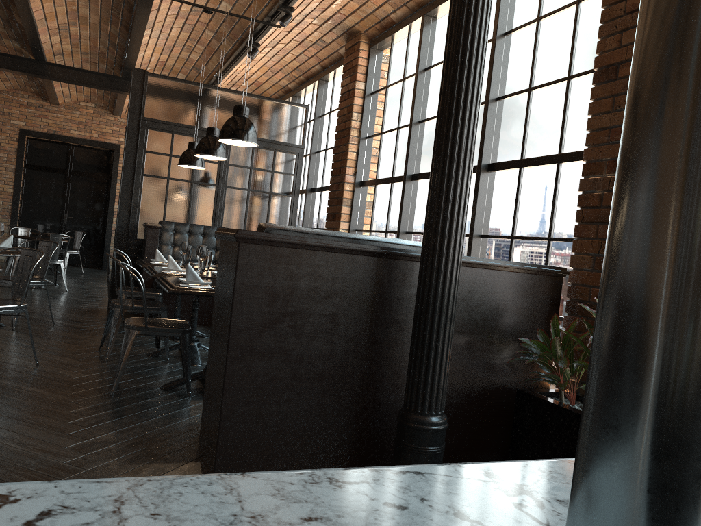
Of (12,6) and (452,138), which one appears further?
(12,6)

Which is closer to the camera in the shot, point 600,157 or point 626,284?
point 626,284

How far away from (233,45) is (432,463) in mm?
6490

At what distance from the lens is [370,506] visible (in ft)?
1.77

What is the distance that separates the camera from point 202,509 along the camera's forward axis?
0.50 meters

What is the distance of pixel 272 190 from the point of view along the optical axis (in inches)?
335

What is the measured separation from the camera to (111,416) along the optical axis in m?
3.52

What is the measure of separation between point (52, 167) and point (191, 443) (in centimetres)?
1221

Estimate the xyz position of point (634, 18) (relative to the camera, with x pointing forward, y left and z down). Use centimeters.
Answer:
(331, -155, -134)

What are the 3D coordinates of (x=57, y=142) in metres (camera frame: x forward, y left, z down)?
(13.53, 6.54, -2.68)

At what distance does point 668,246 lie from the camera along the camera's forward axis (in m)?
0.25

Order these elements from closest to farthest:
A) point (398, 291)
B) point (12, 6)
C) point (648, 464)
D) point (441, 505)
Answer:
point (648, 464) → point (441, 505) → point (398, 291) → point (12, 6)

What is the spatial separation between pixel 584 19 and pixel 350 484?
13.5 ft

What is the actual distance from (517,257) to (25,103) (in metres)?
12.3

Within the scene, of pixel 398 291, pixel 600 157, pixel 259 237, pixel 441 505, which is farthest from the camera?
pixel 600 157

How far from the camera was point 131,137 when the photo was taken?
25.4ft

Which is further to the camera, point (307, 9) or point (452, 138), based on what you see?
point (307, 9)

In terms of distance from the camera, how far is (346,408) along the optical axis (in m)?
3.06

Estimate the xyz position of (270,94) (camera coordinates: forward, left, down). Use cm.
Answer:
(1040, 137, -289)

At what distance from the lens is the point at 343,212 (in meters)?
6.97

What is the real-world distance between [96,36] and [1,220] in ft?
20.3

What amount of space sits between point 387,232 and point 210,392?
3515 millimetres

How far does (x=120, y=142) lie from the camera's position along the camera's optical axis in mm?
13696
